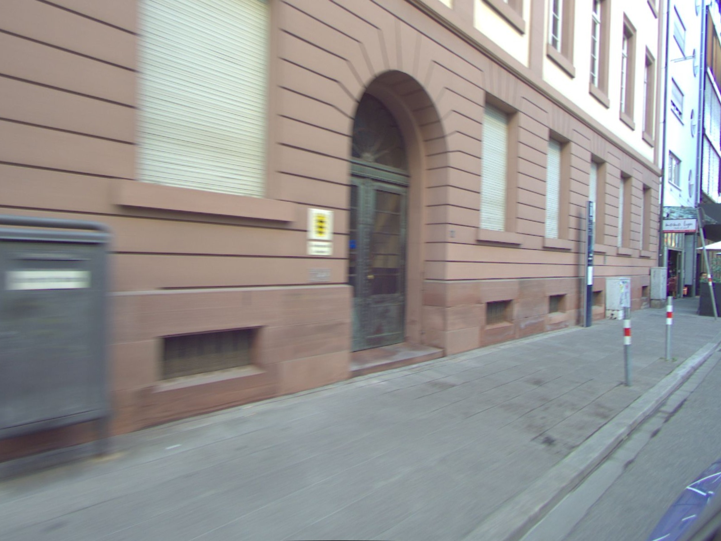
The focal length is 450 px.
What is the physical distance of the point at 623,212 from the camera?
14135 mm

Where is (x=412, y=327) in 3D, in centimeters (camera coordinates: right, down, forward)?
(79, 85, 698)

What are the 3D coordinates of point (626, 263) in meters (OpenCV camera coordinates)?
(7.86, -0.20, 13.62)

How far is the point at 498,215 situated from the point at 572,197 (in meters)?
3.14

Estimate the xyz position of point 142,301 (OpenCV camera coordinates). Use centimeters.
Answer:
(-169, 24, 341)

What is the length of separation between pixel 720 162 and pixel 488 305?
28.1 meters

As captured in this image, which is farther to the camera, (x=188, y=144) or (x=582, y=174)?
(x=582, y=174)

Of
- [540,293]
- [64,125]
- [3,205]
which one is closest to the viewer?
[3,205]

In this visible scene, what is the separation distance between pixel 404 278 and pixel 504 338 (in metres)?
2.29

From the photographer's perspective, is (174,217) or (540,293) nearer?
(174,217)

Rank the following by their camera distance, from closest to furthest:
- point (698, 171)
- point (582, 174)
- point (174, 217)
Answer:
1. point (174, 217)
2. point (582, 174)
3. point (698, 171)

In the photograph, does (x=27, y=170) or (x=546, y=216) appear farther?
(x=546, y=216)

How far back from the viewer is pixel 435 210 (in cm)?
680

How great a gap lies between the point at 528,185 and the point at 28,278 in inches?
319

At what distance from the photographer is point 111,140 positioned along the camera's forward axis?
3.23m

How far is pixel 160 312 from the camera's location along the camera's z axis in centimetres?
350

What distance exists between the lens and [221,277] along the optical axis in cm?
396

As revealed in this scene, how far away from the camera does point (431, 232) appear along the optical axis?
683 cm

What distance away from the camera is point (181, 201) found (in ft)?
11.8

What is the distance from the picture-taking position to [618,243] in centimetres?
1310

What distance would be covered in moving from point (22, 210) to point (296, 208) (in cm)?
231

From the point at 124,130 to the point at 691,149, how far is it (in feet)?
83.5

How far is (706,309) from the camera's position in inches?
557
